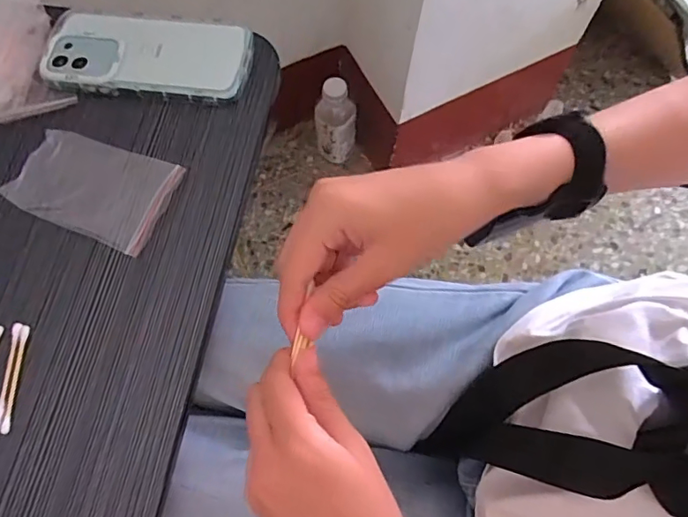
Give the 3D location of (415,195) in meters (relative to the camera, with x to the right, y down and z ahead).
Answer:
(0.035, -0.031, 0.252)

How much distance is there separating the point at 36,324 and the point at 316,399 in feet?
0.722

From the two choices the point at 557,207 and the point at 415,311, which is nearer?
the point at 557,207

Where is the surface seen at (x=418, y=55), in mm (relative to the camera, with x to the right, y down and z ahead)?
(103, -283, 716)

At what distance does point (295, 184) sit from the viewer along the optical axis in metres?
0.943

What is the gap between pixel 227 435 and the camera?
362mm

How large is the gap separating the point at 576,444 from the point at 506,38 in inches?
24.74

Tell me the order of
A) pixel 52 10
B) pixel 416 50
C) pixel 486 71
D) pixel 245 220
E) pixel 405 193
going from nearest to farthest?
pixel 405 193, pixel 52 10, pixel 416 50, pixel 486 71, pixel 245 220

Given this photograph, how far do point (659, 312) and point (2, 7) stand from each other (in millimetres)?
570

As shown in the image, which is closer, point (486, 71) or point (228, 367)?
point (228, 367)

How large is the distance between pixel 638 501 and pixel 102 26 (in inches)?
20.32

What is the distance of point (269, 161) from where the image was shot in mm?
956

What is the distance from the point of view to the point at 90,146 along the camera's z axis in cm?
38.3

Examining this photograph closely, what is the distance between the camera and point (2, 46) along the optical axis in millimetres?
408

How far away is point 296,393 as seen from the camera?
0.237 meters

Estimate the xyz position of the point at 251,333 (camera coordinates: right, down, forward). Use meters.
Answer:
(-0.069, 0.056, 0.367)

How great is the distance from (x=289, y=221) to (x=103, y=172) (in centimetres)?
54.9

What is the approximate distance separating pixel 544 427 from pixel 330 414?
15.9cm

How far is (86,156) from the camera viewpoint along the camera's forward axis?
0.379 metres

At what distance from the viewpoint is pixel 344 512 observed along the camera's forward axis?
0.210 meters

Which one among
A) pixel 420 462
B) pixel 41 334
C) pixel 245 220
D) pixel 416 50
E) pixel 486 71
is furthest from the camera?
pixel 245 220

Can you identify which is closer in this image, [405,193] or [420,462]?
[405,193]

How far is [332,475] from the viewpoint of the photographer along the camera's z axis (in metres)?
0.211
